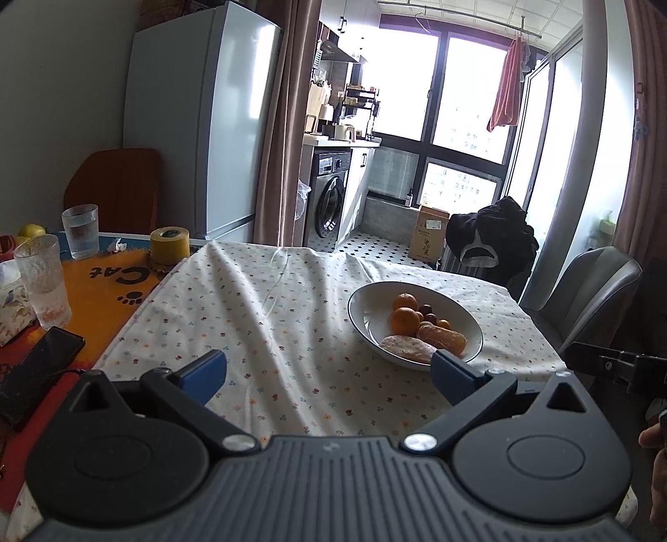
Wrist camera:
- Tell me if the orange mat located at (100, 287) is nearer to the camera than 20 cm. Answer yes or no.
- No
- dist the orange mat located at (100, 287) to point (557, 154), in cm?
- 207.3 cm
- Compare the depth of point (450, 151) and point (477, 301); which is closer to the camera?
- Point (477, 301)
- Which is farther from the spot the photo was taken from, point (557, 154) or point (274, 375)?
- Point (557, 154)
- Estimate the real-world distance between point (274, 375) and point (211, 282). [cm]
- 23.4 cm
